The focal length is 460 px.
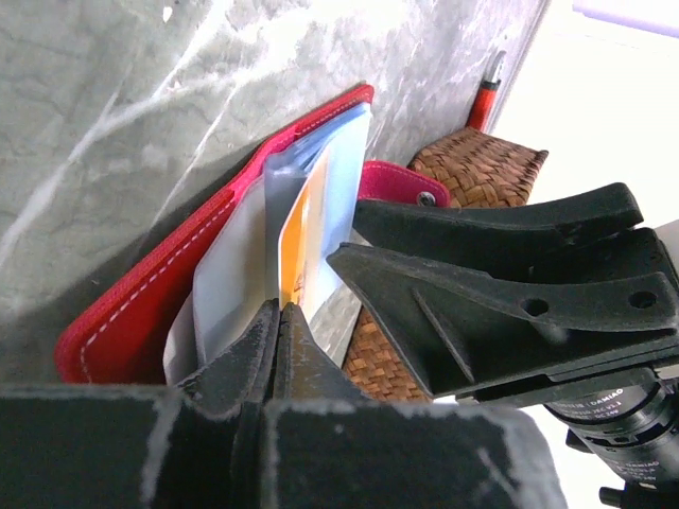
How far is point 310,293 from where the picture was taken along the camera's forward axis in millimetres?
180

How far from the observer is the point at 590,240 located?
0.21 m

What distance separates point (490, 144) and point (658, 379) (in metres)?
0.26

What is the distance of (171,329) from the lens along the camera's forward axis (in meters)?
0.12

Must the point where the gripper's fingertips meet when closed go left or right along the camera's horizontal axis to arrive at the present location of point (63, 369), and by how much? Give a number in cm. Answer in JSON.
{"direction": "left", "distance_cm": 4.2}

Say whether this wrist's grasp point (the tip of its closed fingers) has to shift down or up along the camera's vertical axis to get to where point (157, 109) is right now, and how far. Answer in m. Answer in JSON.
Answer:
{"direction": "up", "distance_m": 0.049}

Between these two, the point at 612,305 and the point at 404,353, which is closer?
the point at 612,305

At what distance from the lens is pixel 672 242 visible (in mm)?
196

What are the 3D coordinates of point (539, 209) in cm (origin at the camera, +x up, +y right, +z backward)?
(2.0, 9.0, -21.5)

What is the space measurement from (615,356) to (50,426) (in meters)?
0.18

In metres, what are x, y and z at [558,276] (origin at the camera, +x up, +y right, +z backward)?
(-0.010, 0.097, -0.211)

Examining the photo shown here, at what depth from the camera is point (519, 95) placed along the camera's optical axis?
81.1 cm

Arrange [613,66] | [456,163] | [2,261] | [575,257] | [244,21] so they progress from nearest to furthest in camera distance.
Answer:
[2,261] → [244,21] → [575,257] → [456,163] → [613,66]

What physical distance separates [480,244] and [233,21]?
0.15m

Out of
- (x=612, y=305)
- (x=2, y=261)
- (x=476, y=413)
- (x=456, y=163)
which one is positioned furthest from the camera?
(x=456, y=163)

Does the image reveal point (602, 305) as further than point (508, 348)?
No

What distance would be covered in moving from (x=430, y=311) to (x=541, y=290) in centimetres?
4.1

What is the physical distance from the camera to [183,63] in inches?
3.75

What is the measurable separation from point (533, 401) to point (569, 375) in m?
0.03

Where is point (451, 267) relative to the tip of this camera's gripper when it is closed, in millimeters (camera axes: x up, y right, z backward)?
(13, 62, -35)

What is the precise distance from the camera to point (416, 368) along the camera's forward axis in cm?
20.6

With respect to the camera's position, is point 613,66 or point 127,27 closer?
point 127,27

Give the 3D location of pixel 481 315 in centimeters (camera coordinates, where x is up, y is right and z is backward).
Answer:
(-2.4, 5.5, -18.5)

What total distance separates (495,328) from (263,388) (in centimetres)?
13.2

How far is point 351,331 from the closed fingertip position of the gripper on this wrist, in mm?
230

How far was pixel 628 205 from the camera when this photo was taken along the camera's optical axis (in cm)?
20.1

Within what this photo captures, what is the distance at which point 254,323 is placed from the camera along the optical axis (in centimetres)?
11.8
